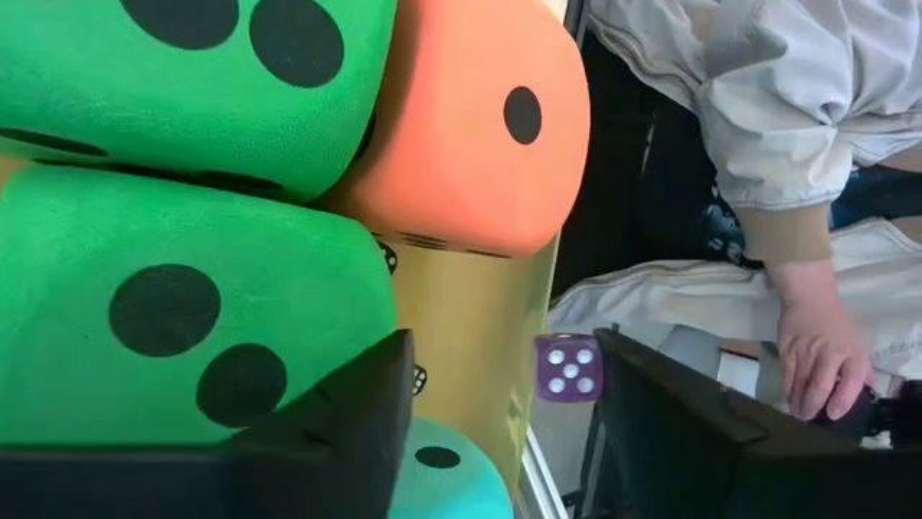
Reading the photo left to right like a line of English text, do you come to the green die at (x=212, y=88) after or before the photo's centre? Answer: Before
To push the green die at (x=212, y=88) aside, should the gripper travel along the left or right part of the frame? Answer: Left
